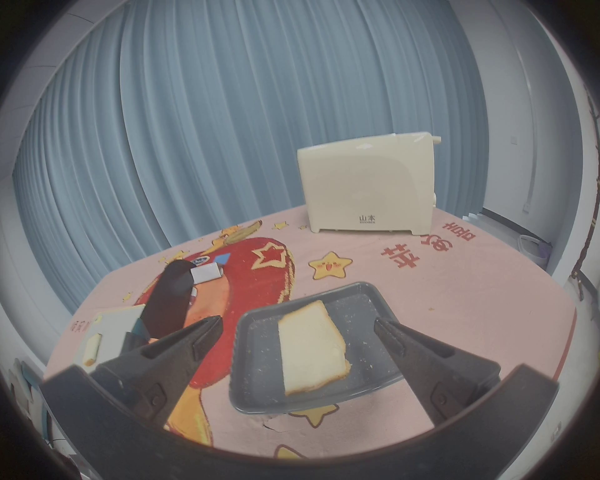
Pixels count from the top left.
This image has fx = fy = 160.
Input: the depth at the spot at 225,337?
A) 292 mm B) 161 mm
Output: B
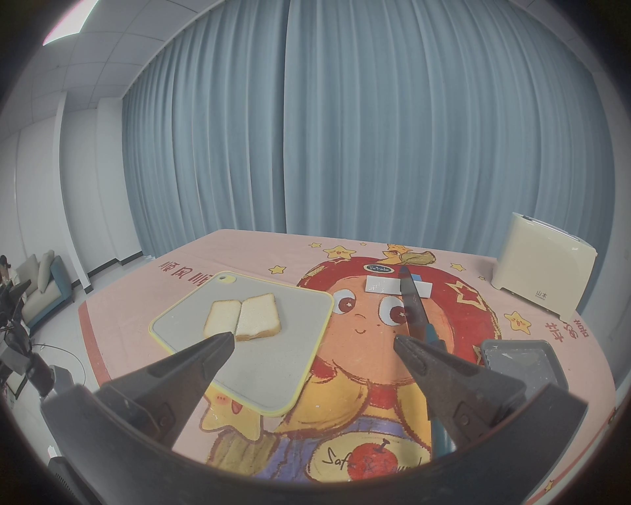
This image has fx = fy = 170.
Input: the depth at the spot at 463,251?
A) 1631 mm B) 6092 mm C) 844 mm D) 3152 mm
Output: C
